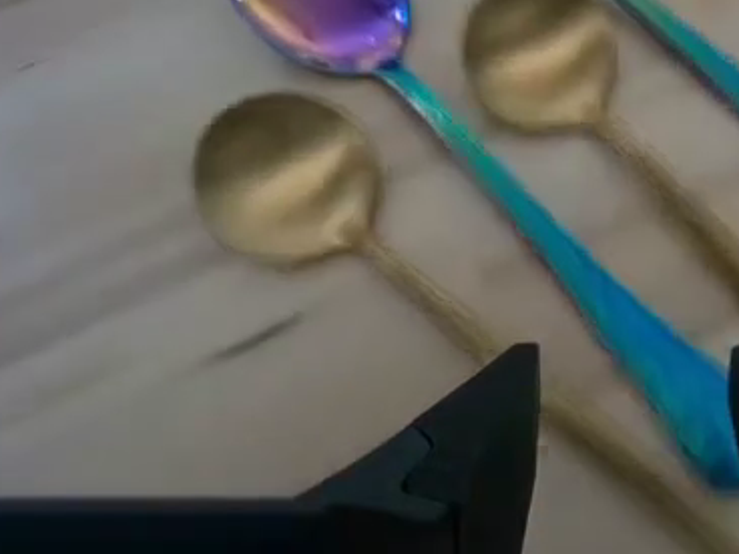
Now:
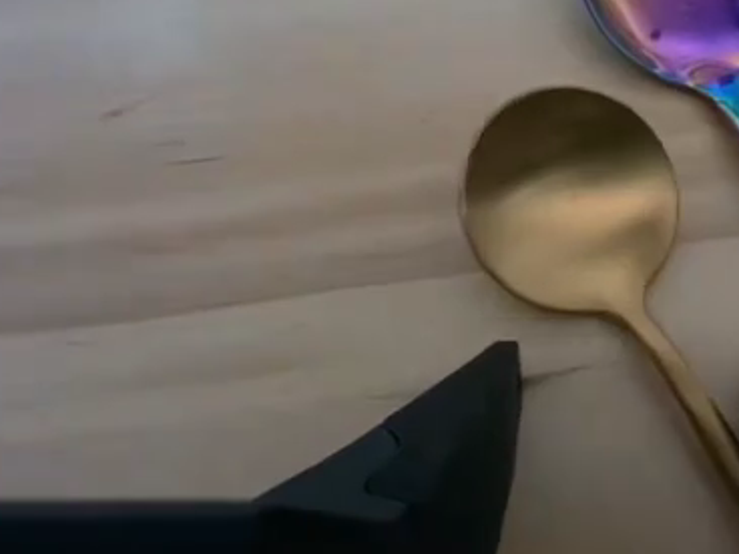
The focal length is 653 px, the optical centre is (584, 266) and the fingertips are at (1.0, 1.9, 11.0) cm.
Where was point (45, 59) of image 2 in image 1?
out of view
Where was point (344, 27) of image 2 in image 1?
[68, 106]
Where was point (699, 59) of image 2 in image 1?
[361, 48]
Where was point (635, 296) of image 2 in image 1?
[364, 232]
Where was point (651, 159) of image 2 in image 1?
[345, 132]
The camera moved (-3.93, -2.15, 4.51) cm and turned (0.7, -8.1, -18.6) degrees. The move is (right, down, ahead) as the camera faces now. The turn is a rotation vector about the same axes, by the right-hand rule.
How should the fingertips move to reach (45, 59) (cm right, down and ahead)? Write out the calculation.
Same point in image 1: out of view, so can't triangulate
Depth ≈ 12.4 cm
Right of the camera ≈ -10.4 cm
Down from the camera ≈ -4.0 cm
Offset = (right, down, depth) - fingertips = (-10.4, -4.0, 12.4) - (1.0, 1.9, 11.0) = (-11.4, -5.9, 1.4) cm
Between the fingers? no
